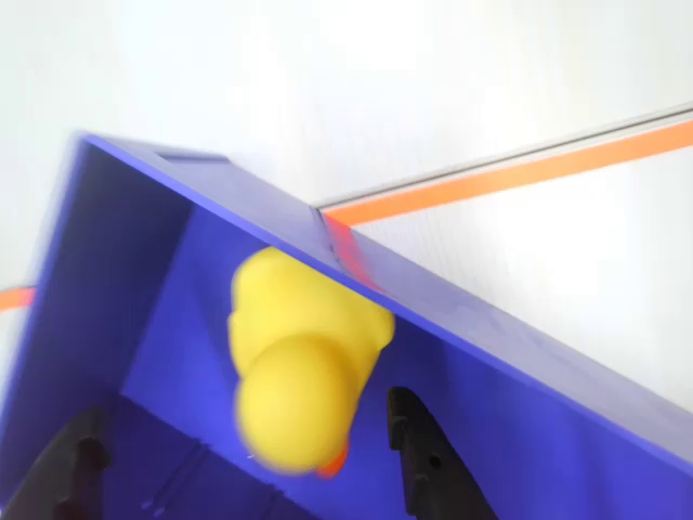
<question>From the camera's point of view, is the point at column 473, row 18 more than 8.1 centimeters away? (Y/N)</question>
<answer>Y</answer>
<question>distance from camera to the point at column 436, row 129?</question>
<answer>around 15.1 centimeters</answer>
<question>Find the distance between the point at column 668, row 203 and the camera.</question>
<answer>around 14.4 centimeters</answer>
